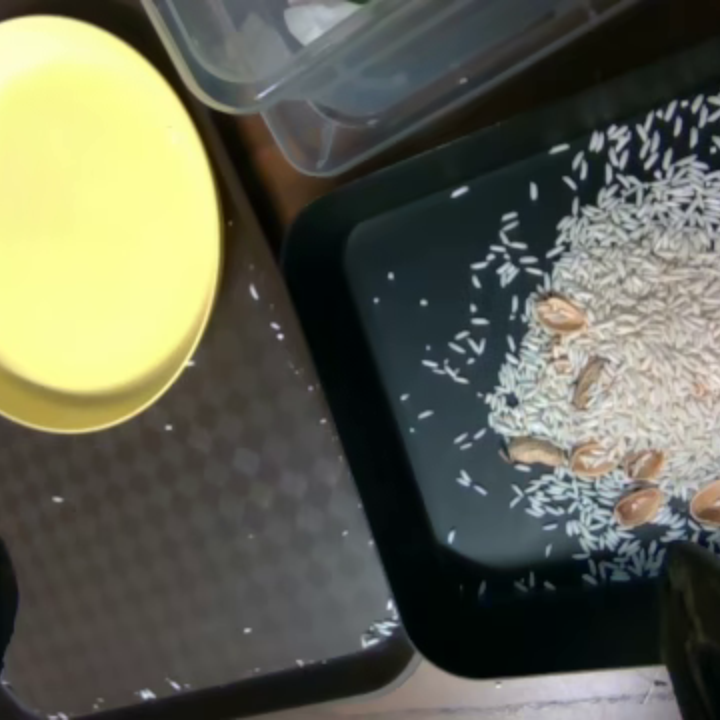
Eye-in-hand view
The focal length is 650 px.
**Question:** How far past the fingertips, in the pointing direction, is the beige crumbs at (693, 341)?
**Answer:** To be level with the beige crumbs at (693, 341), the gripper must still advance 13.7 centimeters.

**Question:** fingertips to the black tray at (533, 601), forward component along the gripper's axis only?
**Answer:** Along the gripper's pointing direction, the black tray at (533, 601) lies ahead of the fingertips by 12.7 centimeters.

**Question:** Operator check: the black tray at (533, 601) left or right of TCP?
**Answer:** The black tray at (533, 601) is positioned to the gripper's right.

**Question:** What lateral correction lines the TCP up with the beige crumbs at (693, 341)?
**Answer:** Taken left-right from the claw, the beige crumbs at (693, 341) is located 12.7 centimeters right.

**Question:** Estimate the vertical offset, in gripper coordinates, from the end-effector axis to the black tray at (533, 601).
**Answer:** In the gripper's frame, the vertical correction needed to align with the black tray at (533, 601) is 12.8 centimeters down.

